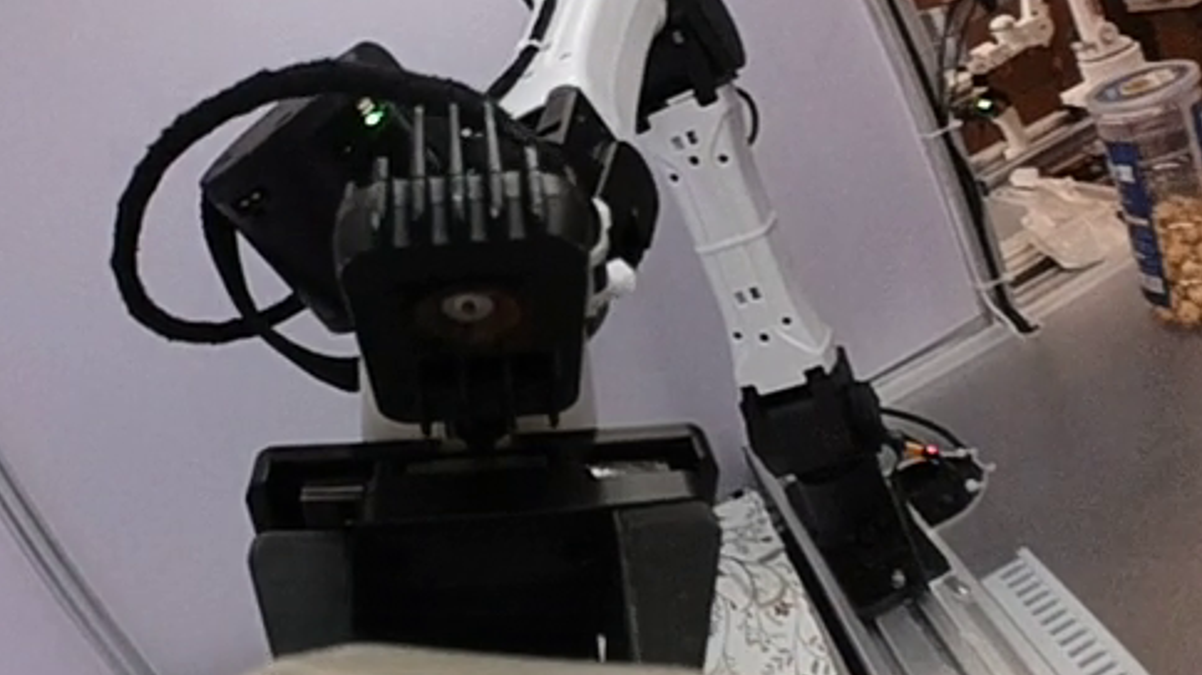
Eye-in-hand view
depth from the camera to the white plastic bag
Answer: 73.3 centimeters.
